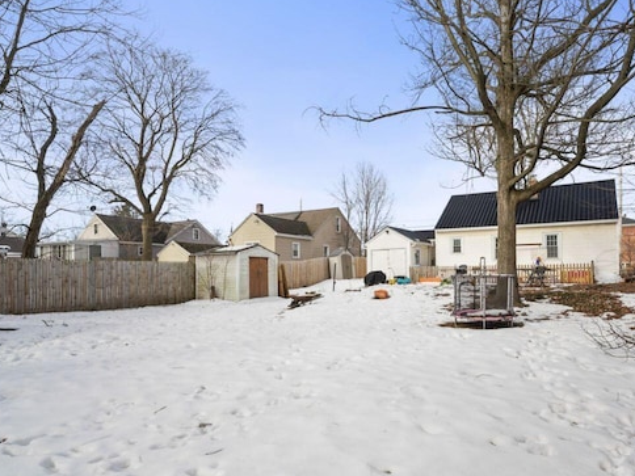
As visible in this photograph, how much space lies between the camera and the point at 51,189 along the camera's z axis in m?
14.4

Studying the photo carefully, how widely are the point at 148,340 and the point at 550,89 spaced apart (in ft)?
33.6

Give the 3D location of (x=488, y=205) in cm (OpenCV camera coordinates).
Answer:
(1066, -204, 2429)

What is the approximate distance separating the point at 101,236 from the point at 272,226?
16.5 m

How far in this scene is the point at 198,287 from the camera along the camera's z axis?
1757cm

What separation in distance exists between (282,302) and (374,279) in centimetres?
732

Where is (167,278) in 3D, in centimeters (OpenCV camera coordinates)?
(-576, 159, 1639)

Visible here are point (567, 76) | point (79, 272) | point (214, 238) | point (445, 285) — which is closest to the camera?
point (567, 76)

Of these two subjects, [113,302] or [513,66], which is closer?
[513,66]

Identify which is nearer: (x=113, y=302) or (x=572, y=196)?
(x=113, y=302)

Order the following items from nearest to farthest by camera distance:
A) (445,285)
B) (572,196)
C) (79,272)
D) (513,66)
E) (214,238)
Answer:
(513,66), (79,272), (445,285), (572,196), (214,238)

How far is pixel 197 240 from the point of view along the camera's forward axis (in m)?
42.4

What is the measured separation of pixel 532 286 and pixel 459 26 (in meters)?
12.5

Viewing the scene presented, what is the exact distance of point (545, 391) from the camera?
4037mm

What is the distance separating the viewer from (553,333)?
7.00 m

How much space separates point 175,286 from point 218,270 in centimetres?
174

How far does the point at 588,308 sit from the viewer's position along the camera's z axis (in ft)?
31.4

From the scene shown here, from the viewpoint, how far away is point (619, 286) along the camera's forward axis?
14704 millimetres

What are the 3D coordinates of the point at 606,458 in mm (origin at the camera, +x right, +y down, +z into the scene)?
(2035, 1553, 2650)

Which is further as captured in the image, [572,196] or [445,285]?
[572,196]

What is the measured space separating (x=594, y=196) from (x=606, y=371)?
2076cm

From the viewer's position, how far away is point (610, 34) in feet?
20.1

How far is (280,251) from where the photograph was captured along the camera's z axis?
33658 mm
